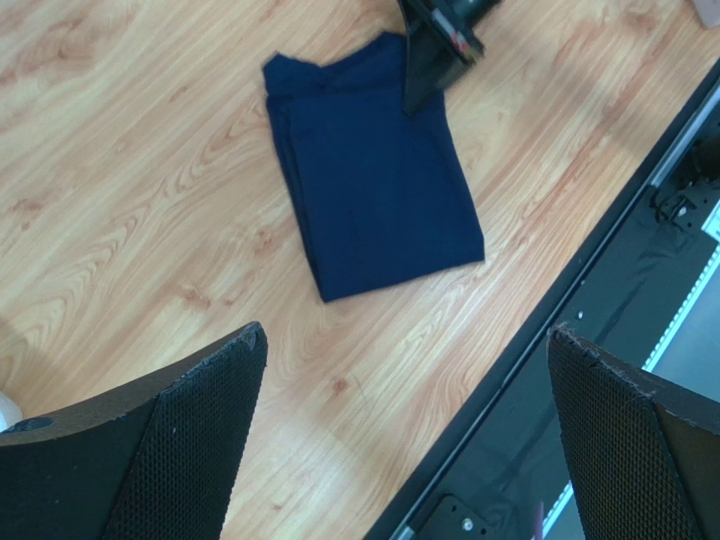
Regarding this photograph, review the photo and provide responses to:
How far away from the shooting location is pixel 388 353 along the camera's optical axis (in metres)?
0.514

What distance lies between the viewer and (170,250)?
1.670ft

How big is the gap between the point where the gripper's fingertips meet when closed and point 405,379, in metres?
0.378

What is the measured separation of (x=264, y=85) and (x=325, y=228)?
0.170m

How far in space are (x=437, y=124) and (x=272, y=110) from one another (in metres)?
0.181

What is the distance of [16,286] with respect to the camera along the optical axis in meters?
0.492

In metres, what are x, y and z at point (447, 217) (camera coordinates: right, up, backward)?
(0.097, 0.057, -0.531)

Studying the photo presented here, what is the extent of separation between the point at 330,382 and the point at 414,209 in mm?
205

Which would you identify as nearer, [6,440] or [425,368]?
[6,440]

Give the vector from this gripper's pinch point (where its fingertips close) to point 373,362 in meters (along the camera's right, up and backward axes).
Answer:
(0.001, -0.077, -0.363)

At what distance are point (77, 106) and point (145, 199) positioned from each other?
0.116 meters

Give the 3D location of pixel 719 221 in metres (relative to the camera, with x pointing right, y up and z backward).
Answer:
(0.450, 0.061, -0.565)

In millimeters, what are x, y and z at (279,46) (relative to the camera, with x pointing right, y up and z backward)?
(-87, 247, -548)

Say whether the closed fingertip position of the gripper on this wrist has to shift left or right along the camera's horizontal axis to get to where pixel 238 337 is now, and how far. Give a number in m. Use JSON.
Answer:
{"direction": "left", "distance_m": 0.046}

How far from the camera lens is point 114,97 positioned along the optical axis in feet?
1.721

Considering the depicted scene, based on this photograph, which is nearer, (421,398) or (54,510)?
(54,510)

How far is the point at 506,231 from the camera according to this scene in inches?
21.39

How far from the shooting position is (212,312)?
50.4cm

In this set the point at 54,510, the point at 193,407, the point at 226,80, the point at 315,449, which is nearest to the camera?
the point at 54,510

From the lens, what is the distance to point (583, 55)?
0.582 m

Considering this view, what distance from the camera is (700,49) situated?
0.600 meters

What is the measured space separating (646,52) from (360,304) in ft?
1.606

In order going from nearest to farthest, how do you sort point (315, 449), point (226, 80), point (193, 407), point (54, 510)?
point (54, 510) < point (193, 407) < point (315, 449) < point (226, 80)

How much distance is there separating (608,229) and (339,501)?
43.0cm

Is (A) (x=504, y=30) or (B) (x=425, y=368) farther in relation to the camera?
(A) (x=504, y=30)

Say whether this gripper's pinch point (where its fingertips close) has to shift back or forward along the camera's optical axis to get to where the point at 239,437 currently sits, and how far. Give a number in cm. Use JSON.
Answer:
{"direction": "back", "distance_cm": 1.9}

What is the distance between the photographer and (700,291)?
0.551 m
